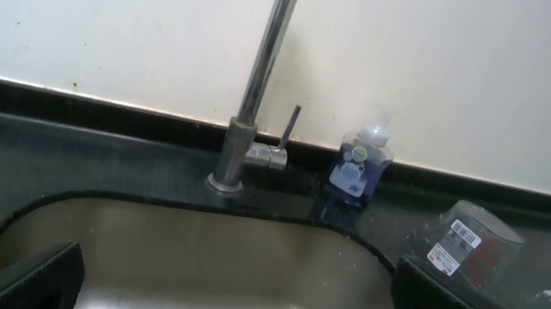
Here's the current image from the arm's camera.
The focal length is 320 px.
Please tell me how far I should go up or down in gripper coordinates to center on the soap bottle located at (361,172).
0.176 m down.

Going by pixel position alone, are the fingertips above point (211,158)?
No.

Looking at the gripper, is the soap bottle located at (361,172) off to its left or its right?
Right.

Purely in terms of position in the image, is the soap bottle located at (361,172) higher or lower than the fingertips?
Higher.

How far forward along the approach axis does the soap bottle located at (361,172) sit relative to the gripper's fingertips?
0.338 m.

